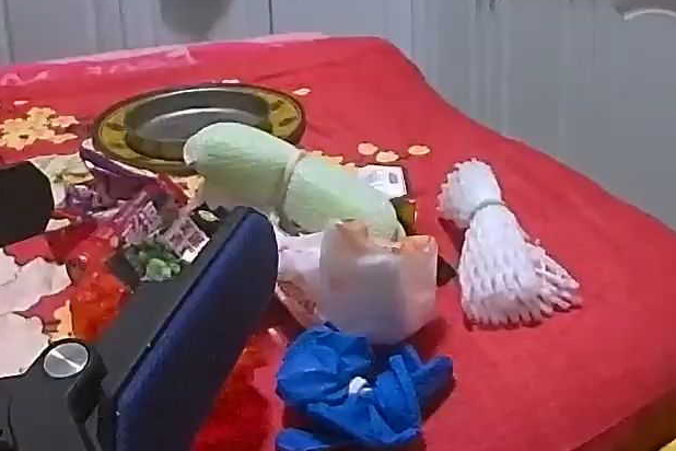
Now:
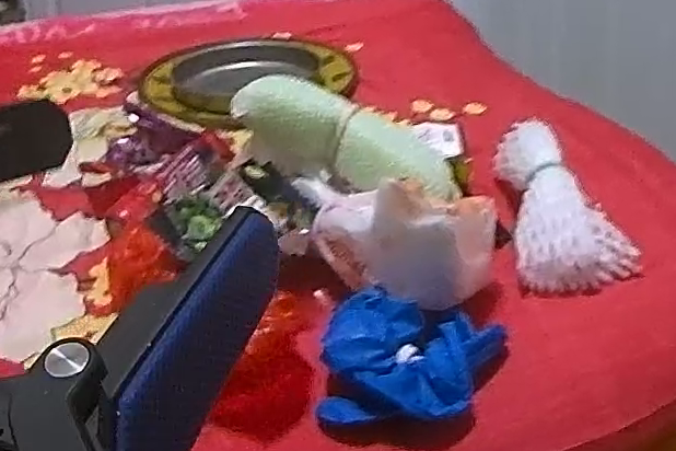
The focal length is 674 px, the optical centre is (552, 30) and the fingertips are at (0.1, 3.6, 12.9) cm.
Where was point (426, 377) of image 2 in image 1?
[377, 407]
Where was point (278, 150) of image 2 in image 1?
[229, 195]
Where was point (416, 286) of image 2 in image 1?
[364, 322]
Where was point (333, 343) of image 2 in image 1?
[286, 377]
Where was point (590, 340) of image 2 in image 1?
[535, 369]
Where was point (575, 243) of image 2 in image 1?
[516, 278]
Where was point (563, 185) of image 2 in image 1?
[503, 223]
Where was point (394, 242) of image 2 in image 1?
[342, 281]
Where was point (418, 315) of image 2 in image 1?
[367, 349]
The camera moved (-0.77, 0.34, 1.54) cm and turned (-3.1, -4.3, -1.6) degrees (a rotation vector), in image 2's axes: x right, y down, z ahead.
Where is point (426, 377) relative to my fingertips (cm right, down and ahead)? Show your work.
Match in image 1: (377, 407)
Lens distortion: too large to triangulate
Depth ≈ 23.8 cm
Right of the camera ≈ -5.0 cm
Down from the camera ≈ 13.7 cm
Offset = (right, down, depth) - fingertips = (-5.0, 13.7, 23.8) - (0.1, 3.6, 12.9) = (-5.1, 10.1, 10.9) cm
Would closing now pinch that exact spot? no
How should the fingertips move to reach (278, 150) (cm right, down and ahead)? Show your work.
Match in image 1: (229, 195)
Lens distortion: too large to triangulate
Depth ≈ 32.8 cm
Right of the camera ≈ -14.4 cm
Down from the camera ≈ 6.3 cm
Offset = (right, down, depth) - fingertips = (-14.4, 6.3, 32.8) - (0.1, 3.6, 12.9) = (-14.5, 2.7, 19.9) cm
Would closing now pinch that exact spot? no
